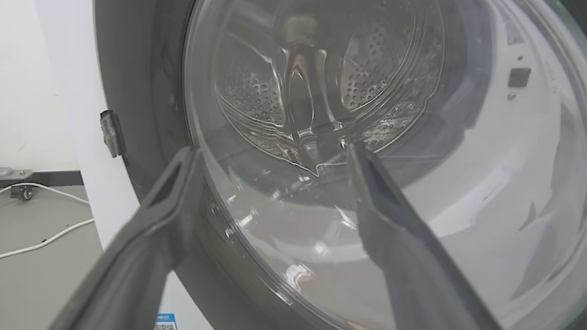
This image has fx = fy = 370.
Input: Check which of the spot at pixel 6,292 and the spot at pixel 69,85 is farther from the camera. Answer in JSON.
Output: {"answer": "spot at pixel 6,292"}
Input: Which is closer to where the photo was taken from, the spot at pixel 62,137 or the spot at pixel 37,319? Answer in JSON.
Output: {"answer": "spot at pixel 37,319"}
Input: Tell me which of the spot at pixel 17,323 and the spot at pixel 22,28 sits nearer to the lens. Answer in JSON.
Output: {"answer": "spot at pixel 17,323"}
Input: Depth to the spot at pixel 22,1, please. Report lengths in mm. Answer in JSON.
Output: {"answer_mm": 822}
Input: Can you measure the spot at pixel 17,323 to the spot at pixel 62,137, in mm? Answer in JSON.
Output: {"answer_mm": 508}
